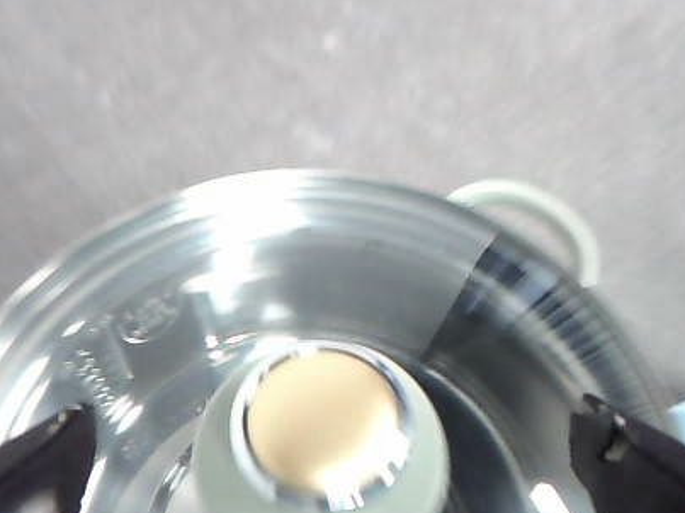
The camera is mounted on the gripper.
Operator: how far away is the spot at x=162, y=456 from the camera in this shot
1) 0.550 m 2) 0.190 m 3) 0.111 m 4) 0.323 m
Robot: 4
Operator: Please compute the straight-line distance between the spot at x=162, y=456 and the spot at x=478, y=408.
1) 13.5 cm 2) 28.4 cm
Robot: 1
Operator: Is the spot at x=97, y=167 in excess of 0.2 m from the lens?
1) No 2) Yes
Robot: 2
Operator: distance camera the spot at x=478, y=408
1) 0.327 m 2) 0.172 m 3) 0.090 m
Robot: 1
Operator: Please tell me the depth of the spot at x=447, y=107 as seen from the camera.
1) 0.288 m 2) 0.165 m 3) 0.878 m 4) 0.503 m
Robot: 4
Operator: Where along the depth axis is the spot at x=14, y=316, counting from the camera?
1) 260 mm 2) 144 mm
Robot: 1
